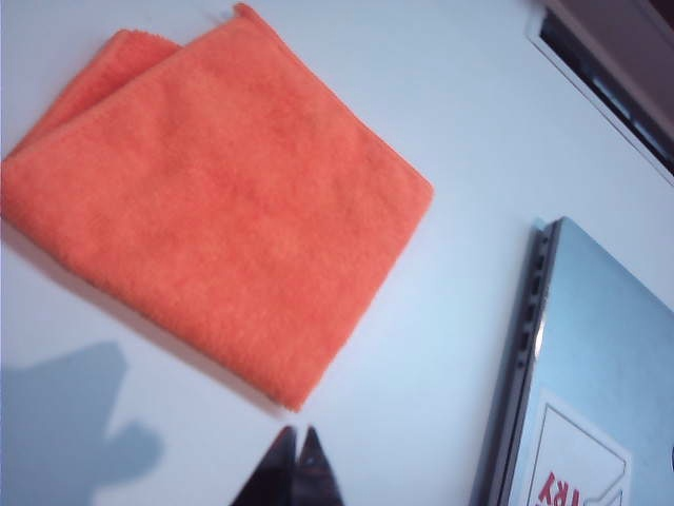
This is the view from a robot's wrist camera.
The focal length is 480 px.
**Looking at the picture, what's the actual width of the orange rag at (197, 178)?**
16.6 cm

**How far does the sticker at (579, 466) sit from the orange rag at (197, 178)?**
26.6 cm

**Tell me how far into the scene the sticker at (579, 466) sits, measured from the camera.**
28.1 cm

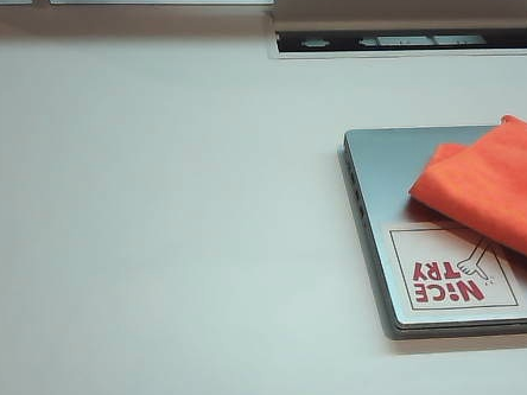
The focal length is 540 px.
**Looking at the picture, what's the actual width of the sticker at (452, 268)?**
8.4 cm

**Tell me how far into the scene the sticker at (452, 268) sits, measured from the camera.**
40.3 cm

